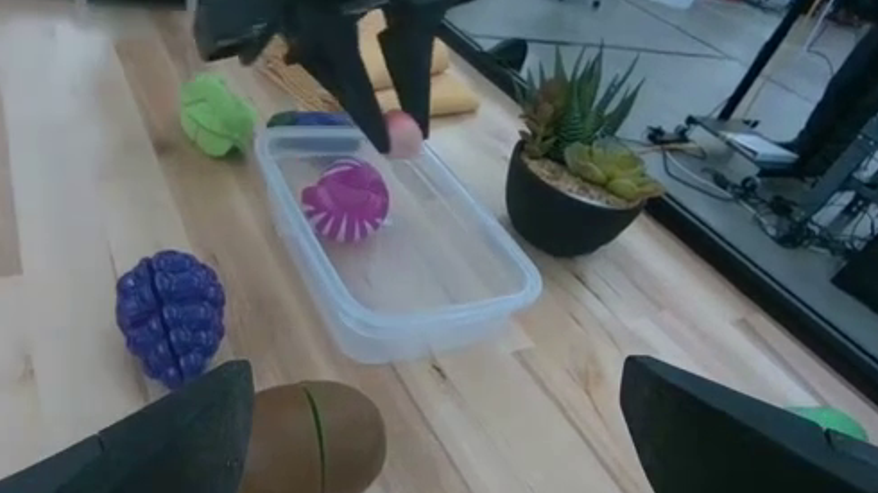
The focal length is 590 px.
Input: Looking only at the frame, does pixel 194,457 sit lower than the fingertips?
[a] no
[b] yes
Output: b
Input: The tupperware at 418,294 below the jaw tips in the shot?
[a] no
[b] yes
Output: a
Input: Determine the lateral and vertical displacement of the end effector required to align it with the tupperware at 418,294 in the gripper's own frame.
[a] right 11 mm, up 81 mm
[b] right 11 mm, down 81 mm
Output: b
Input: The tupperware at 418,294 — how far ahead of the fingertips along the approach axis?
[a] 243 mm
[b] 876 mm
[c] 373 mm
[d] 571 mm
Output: a
